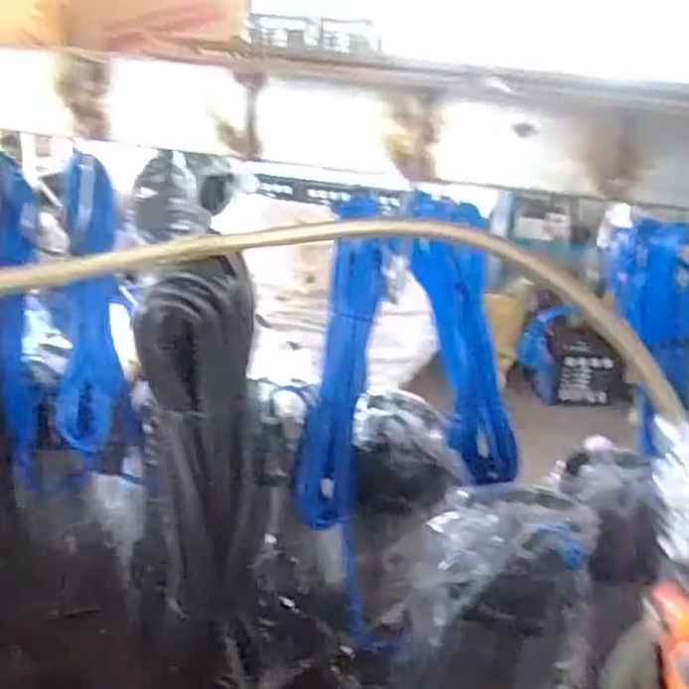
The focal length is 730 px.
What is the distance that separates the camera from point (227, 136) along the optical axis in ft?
1.521

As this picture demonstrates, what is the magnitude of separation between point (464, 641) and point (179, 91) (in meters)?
0.565

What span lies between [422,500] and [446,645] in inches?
6.73

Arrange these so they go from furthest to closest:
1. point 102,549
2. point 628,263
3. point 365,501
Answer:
point 102,549
point 365,501
point 628,263

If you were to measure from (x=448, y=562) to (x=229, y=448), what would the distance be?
1.024ft

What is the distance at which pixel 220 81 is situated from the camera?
1.484 ft

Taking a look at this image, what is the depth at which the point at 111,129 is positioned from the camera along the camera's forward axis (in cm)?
48.5

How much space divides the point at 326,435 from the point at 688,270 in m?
0.433

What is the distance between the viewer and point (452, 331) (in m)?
0.819

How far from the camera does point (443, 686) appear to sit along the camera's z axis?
735 millimetres

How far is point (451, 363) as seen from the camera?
0.825 metres

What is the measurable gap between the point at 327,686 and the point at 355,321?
18.94 inches

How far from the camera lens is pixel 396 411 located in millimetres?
851

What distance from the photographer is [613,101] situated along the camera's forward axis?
15.82 inches

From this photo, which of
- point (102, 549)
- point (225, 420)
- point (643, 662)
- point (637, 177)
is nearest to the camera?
point (643, 662)

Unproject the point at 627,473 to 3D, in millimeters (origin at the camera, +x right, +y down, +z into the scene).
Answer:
(296, 134, 763)

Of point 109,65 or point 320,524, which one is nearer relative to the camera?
point 109,65

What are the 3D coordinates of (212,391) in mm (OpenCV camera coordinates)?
(-81, 29, 448)

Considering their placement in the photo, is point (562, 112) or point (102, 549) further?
point (102, 549)

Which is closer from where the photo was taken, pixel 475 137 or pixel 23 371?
pixel 475 137

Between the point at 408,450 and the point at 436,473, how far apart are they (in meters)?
0.043

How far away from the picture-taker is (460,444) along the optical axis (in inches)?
32.77

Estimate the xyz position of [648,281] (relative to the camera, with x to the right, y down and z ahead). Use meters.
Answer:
(0.322, -0.067, 0.773)
